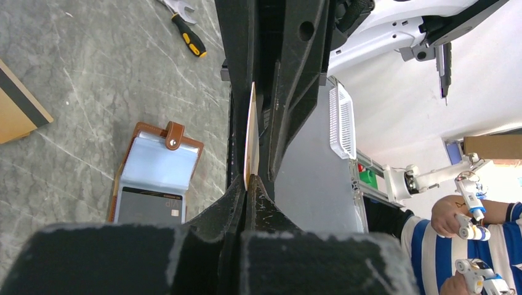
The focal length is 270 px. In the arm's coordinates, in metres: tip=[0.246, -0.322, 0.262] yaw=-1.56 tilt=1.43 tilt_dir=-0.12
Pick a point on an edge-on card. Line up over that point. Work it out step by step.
Edge-on card: pixel (250, 138)
Going straight down, the gripper lands at: (104, 234)
Gap right in the picture ≈ -0.014 m, after correcting for the viewing angle (in raw pixels, the point is right of the landing spot)
Gap up in the picture ≈ 0.016 m
Picture right, in the arm's axes = (cos(yaw), sin(yaw)) = (cos(-1.56), sin(-1.56)) = (0.011, -1.000)
Picture up, in the arm's axes = (-sin(yaw), cos(yaw)) = (1.000, 0.011)
Move = gap right × picture right + gap up × picture up = -0.014 × (0.011, -1.000) + 0.016 × (1.000, 0.011) = (0.016, 0.014) m
New position = tip + move = (0.246, -0.322) + (0.016, 0.014) = (0.262, -0.308) m
Length of the move = √(0.016² + 0.014²) = 0.021 m
Lined up before moving (within 0.02 m)? 0.021 ≥ 0.02, so no
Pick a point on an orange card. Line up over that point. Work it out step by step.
Orange card: pixel (18, 114)
Going straight down, the gripper lands at: (104, 234)
Gap right in the picture ≈ -0.117 m
Gap up in the picture ≈ 0.105 m
Picture right, in the arm's axes = (cos(yaw), sin(yaw)) = (cos(-1.56), sin(-1.56)) = (0.011, -1.000)
Picture up, in the arm's axes = (-sin(yaw), cos(yaw)) = (1.000, 0.011)
Move = gap right × picture right + gap up × picture up = -0.117 × (0.011, -1.000) + 0.105 × (1.000, 0.011) = (0.104, 0.118) m
New position = tip + move = (0.246, -0.322) + (0.104, 0.118) = (0.350, -0.204) m
Length of the move = √(0.104² + 0.118²) = 0.157 m
Lined up before moving (within 0.02 m)? 0.157 ≥ 0.02, so no
